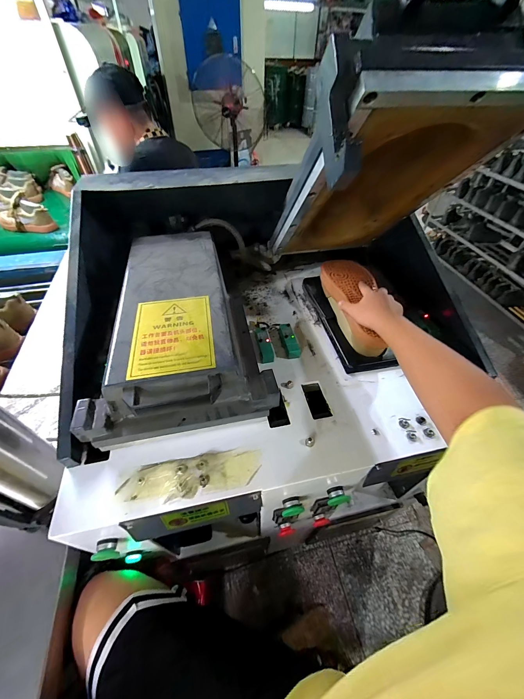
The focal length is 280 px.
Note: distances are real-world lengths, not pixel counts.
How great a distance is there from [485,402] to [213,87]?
7.951 feet

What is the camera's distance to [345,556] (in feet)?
3.46

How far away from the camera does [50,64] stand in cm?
130.3

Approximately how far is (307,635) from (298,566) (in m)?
0.61

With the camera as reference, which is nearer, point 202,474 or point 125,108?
point 202,474

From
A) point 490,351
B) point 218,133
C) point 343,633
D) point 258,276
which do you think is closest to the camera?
point 258,276

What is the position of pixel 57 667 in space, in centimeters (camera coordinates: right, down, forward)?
(-30.7, 47.5, 41.8)

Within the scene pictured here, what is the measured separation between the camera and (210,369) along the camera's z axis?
413 mm

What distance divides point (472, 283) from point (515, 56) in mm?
2014

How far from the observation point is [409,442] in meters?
0.48

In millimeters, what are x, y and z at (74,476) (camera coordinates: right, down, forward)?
(-291, 196, 432)

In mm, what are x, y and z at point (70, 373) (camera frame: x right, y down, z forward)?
(-323, 41, 471)

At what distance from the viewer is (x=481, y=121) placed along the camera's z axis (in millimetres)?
360

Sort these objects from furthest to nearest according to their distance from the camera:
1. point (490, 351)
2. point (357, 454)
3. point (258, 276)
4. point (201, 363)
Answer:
point (490, 351)
point (258, 276)
point (357, 454)
point (201, 363)

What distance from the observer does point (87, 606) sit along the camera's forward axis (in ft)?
1.53

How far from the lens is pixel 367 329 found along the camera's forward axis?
0.55 metres

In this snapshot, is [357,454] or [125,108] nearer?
[357,454]

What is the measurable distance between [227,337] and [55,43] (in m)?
1.78

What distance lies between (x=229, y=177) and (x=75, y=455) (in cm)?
69.5

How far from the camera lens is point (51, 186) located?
5.140 feet

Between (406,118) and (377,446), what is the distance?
0.46m

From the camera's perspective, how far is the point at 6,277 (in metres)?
1.08

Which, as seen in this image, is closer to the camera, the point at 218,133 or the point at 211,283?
the point at 211,283
